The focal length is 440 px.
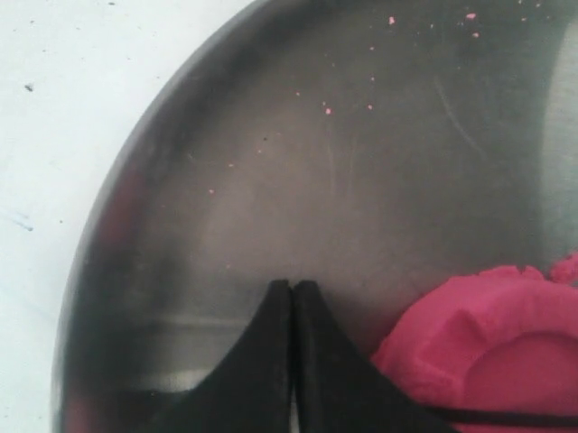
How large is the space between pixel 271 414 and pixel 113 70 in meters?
0.126

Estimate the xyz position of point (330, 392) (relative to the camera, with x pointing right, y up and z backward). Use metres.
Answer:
(0.007, -0.030, -0.069)

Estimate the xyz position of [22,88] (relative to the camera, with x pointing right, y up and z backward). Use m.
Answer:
(-0.087, 0.035, -0.147)

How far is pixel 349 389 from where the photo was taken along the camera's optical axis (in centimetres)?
7.0

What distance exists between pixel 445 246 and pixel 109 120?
112 millimetres

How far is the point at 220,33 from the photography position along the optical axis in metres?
0.140

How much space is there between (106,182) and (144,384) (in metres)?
0.058

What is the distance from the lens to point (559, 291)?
0.340 feet

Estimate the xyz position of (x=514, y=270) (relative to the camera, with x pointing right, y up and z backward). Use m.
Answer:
(0.066, -0.021, -0.130)

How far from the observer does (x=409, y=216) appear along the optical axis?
0.133 metres

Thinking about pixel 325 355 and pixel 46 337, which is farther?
pixel 46 337

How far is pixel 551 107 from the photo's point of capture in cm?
14.0

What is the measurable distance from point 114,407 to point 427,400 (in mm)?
80

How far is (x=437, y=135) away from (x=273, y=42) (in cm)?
5.8

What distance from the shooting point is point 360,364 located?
0.256 feet

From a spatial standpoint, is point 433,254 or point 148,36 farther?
point 148,36

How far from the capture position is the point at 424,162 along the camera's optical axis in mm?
136

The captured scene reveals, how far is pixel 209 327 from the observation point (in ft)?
0.411

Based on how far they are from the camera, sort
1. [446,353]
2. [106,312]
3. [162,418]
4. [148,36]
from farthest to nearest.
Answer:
1. [148,36]
2. [106,312]
3. [446,353]
4. [162,418]

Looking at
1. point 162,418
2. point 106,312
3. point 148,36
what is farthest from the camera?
point 148,36

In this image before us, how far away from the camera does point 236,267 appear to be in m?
0.128

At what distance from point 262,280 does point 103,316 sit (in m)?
0.044
